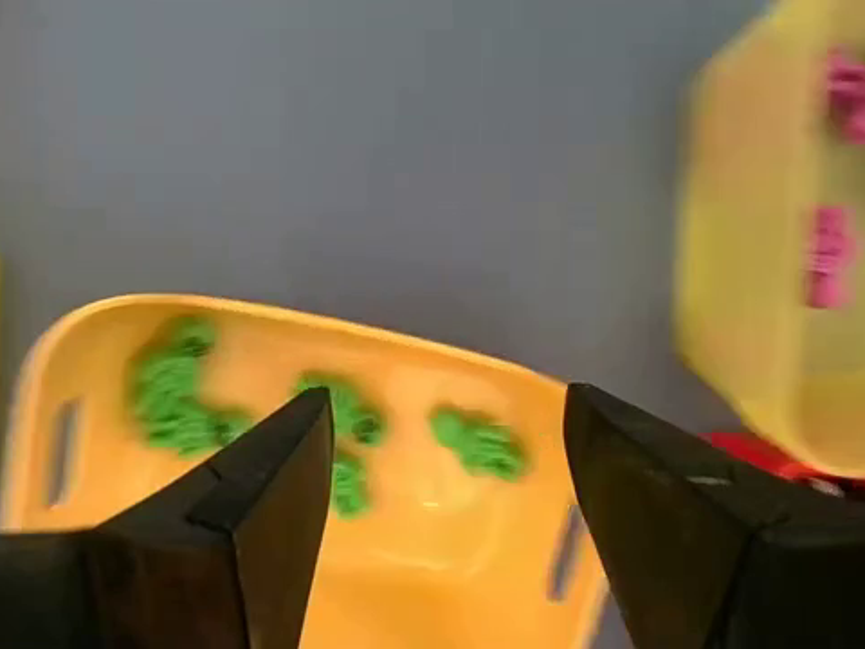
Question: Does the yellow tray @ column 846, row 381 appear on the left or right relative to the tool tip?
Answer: right

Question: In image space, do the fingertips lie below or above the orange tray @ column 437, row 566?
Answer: above

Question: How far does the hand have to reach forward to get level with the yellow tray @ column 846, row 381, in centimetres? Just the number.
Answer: 8.9

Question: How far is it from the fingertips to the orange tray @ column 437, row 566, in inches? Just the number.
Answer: 4.8

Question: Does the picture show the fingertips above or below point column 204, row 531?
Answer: above

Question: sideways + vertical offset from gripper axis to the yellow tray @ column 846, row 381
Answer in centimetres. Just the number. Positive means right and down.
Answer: 14.9, 3.5

